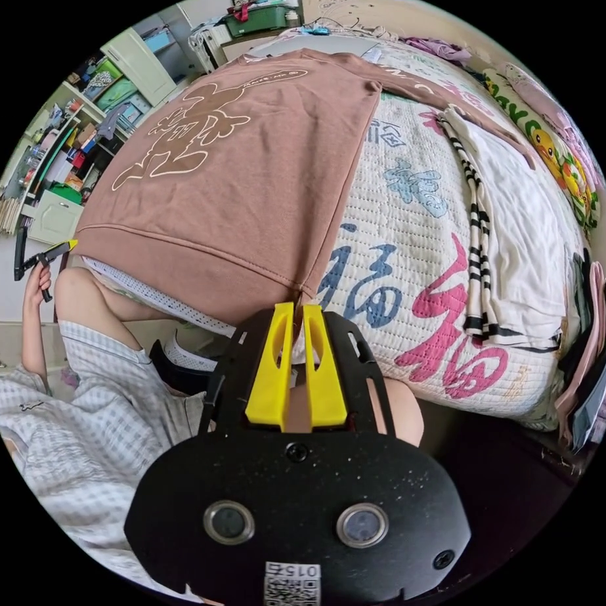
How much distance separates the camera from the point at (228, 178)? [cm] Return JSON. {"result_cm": 23.8}
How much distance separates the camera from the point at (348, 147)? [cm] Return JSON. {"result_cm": 22.9}
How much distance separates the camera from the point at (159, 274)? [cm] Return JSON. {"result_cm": 25.3}
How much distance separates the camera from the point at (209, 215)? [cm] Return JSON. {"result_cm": 23.6}
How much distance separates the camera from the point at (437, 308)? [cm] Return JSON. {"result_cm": 20.1}
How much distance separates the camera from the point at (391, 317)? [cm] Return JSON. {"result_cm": 21.3}
